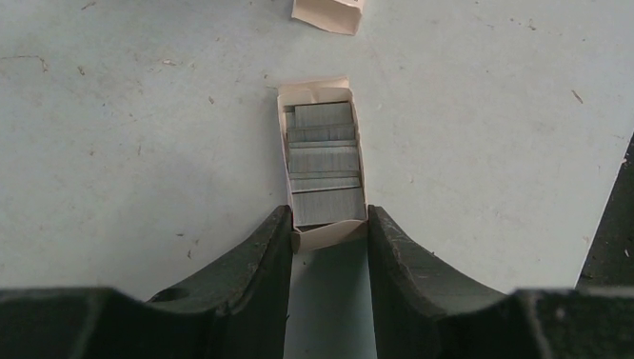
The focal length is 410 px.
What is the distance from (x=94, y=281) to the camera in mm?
153

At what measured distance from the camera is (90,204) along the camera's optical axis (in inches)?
6.43

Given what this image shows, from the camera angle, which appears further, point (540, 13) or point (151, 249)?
point (540, 13)

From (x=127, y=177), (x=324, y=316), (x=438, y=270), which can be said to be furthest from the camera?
(x=127, y=177)

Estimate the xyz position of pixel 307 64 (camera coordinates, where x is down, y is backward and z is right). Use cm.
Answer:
(-5.1, -17.9, -0.4)

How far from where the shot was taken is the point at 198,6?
0.193 metres

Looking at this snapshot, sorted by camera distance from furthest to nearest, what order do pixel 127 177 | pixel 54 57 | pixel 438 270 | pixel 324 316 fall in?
pixel 54 57 > pixel 127 177 > pixel 324 316 > pixel 438 270

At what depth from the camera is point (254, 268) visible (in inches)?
3.54

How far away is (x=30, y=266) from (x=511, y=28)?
22.0cm

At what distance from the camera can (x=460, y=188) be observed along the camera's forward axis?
15.6 centimetres

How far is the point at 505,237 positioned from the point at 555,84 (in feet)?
0.238

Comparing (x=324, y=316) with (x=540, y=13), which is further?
(x=540, y=13)

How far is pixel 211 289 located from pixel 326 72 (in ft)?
0.400

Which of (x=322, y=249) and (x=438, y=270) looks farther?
(x=322, y=249)

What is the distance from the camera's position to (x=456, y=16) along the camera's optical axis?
183 millimetres

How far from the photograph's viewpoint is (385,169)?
161 mm

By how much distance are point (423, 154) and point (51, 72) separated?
16.7 cm

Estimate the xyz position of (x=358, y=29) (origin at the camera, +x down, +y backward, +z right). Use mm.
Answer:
(-68, -183, 19)

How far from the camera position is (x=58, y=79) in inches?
7.24

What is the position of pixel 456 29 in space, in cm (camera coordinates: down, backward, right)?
(-6.8, -18.0, 6.3)

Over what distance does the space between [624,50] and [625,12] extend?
22 millimetres

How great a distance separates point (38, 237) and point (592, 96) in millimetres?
230

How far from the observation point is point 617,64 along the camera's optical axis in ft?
0.557
